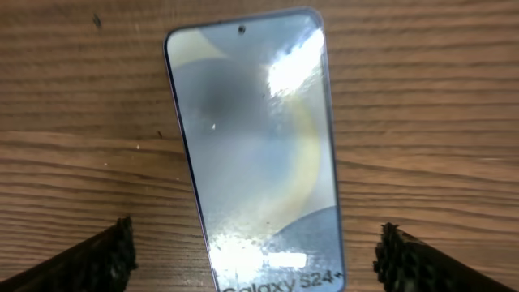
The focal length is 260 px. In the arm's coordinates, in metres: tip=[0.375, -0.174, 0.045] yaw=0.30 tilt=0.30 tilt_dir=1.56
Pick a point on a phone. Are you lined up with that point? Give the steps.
Phone: at (259, 154)
Going straight down, the gripper lands at: (250, 196)
Offset right in the picture ≈ 0.005 m
Offset up in the picture ≈ 0.022 m
Picture right, in the arm's axes = (cos(yaw), sin(yaw)) = (cos(0.30), sin(0.30)) = (0.955, 0.296)
Picture up, in the arm's axes = (-sin(yaw), cos(yaw)) = (-0.296, 0.955)
Move = offset right × picture right + offset up × picture up = 0.005 × (0.955, 0.296) + 0.022 × (-0.296, 0.955) = (-0.002, 0.022) m
Target = tip + move = (0.375, -0.174) + (-0.002, 0.022) = (0.373, -0.152) m
Distance to move = √((-0.002)² + 0.022²) = 0.022 m
Lined up (within 0.02 m)? 0.022 ≥ 0.02, so no
